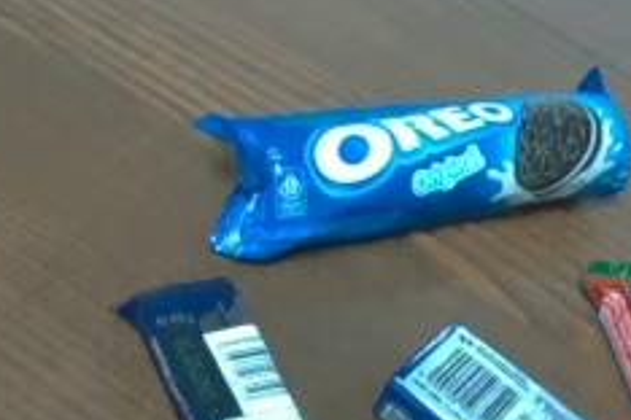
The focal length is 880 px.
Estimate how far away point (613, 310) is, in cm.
32.5
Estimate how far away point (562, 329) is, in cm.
32.7
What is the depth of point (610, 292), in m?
0.33
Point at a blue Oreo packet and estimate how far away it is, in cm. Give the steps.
Location: (370, 170)
Endpoints: (411, 103), (425, 226)
Apparent size = √((425 - 411)² + (226 - 103)²) = 124 px
Real size ≈ 4.5 cm
Distance from the camera = focal length × real size / apparent size = 880 × 4.5 / 124 = 31.9 cm
